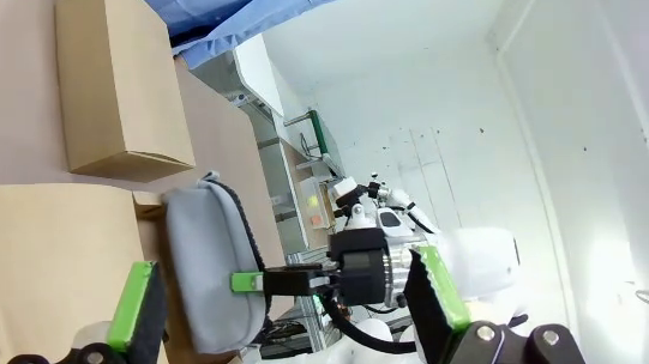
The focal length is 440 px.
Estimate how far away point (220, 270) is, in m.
0.49
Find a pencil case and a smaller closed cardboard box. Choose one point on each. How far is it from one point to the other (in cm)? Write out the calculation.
Pencil case: at (208, 266), depth ≈ 49.3 cm
Smaller closed cardboard box: at (116, 80), depth ≈ 47.3 cm
Difference in the image plane ≈ 23.8 cm
Depth difference = 49.3 - 47.3 = 2.0 cm
Distance = √(difference in the image plane² + depth difference²) = √(23.8² + 2.0²) = 23.9 cm
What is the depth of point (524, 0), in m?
2.69
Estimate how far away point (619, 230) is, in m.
2.04
